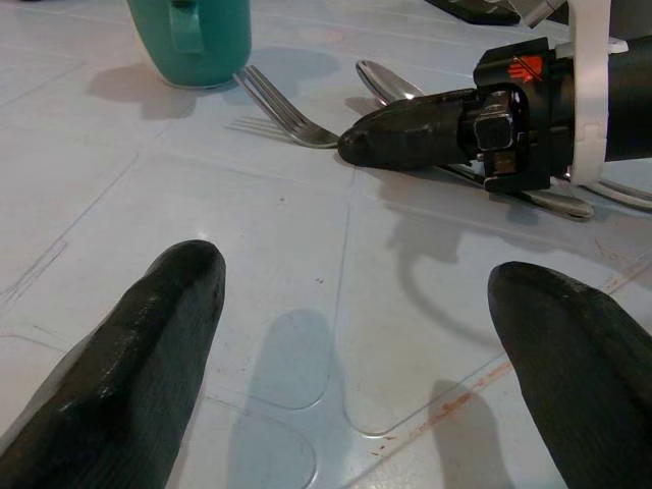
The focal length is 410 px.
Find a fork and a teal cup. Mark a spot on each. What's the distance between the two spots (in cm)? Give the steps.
Fork: pixel (300, 127), depth ≈ 24.0 cm
Teal cup: pixel (196, 41), depth ≈ 23.5 cm
Gap across the image ≈ 7.7 cm
Depth gap = 24.0 − 23.5 = 0.5 cm
Distance = √(gap across the image² + depth gap²) = √(7.7² + 0.5²) = 7.7 cm
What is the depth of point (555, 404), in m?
0.075
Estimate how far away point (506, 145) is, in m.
0.165
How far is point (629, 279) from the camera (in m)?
0.163
